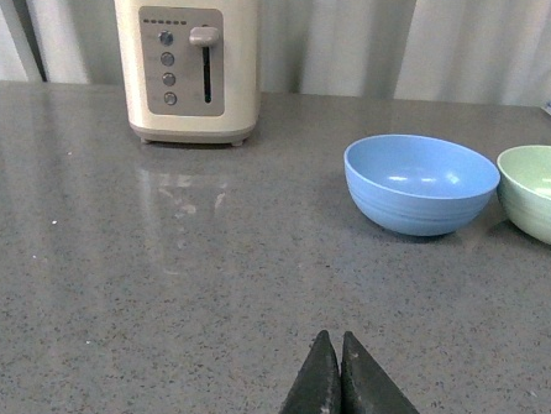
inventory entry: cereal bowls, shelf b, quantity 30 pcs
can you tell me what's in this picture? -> a cream toaster and two bowls, one blue and one green, sit on a shiny speckled grey surface in front of a pale curtain, with dark gripper tips at the bottom edge.
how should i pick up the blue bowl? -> grip it gently by the rim and lift it straight up, taking care not to knock the bowl beside it.
I want the depth gap: how far behind the point at column 204, row 300 is the point at column 138, row 200? Use a full sentence. -> With the point at column 204, row 300 set to zero depth, the point at column 138, row 200 sits at 129mm.
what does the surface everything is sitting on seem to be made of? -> it looks like a speckled, polished stone such as granite.
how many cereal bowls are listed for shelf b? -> the entry lists 30 pcs.
I want to know how far the blue bowl at column 420, row 183 is from the camera. Use a full sentence. -> Along the camera's viewing axis, the blue bowl at column 420, row 183 is 480mm out.
